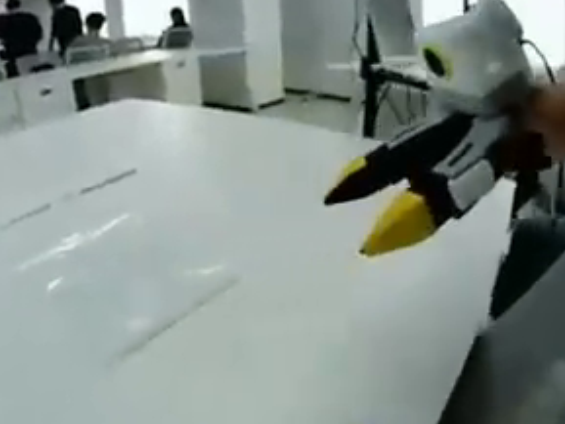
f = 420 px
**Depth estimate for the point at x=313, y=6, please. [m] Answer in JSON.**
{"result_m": 4.781}

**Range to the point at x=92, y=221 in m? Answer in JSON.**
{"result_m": 0.525}

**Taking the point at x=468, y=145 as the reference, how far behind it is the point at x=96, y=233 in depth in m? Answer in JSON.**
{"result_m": 0.232}

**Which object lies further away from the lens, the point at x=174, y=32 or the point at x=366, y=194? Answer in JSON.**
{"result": "point at x=174, y=32"}

